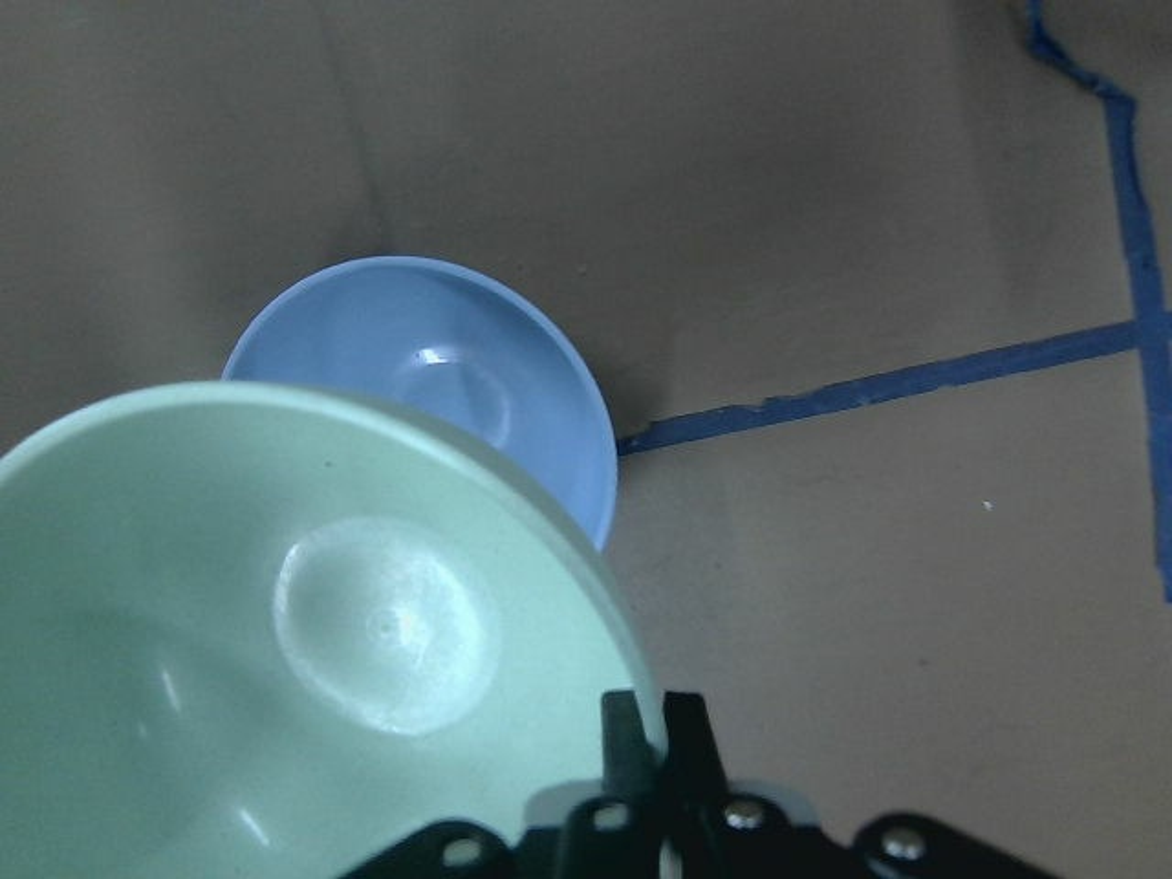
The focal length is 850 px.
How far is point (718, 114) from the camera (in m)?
0.287
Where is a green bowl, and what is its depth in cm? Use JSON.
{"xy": [295, 641], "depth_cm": 20.3}
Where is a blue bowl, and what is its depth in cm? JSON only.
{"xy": [440, 374], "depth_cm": 30.9}
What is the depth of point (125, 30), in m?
0.307
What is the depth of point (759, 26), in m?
0.280
